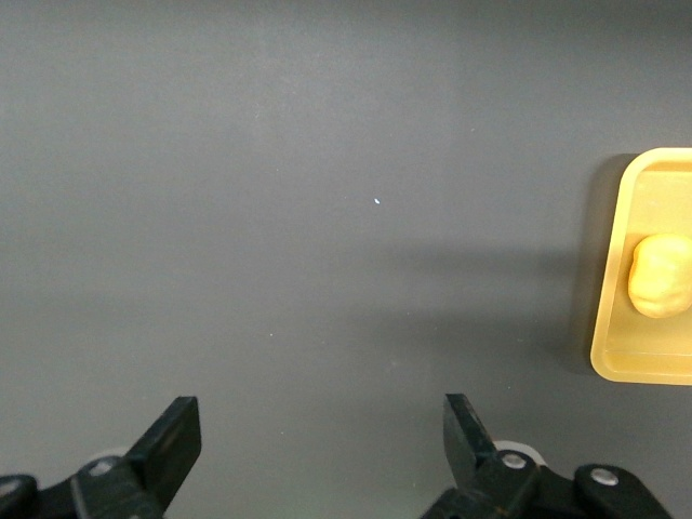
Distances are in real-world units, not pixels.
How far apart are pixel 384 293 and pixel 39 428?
21.16 inches

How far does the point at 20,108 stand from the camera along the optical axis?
483 millimetres

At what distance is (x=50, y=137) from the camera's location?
1.605 feet

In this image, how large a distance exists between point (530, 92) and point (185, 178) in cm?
39.5

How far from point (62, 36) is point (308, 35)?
275 millimetres

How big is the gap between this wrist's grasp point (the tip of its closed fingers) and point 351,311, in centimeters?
35.3

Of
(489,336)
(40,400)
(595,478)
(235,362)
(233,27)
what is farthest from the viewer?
(40,400)

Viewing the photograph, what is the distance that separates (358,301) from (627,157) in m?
0.337

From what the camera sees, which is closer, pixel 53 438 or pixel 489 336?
pixel 489 336

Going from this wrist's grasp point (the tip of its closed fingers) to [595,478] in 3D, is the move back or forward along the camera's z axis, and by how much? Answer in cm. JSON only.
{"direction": "back", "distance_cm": 6.8}

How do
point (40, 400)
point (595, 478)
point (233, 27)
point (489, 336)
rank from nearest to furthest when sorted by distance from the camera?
point (595, 478) → point (233, 27) → point (489, 336) → point (40, 400)

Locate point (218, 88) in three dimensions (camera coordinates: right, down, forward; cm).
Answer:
(-14.4, -19.5, 46.1)

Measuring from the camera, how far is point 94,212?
509 millimetres

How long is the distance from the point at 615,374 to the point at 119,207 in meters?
0.622

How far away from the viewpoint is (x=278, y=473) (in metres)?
0.588

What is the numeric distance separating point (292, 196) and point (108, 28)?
268 mm

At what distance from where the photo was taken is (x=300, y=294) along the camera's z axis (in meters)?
0.517

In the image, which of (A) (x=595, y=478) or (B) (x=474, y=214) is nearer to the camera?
(A) (x=595, y=478)

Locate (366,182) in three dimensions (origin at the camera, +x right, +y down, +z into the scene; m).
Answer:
(0.019, -0.093, 0.475)

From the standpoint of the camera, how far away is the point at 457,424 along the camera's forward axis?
0.130 meters

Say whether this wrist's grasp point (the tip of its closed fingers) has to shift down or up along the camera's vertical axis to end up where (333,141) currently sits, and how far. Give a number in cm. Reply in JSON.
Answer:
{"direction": "up", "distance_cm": 19.9}

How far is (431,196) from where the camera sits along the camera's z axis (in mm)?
474

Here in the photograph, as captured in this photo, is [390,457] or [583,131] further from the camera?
[390,457]

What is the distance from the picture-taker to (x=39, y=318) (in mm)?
553

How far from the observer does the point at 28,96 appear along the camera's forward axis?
479 millimetres

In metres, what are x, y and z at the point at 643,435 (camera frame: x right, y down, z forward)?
(0.377, 0.219, 0.531)

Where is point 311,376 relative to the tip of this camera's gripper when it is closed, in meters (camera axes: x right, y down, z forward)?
(-0.038, 0.084, 0.381)
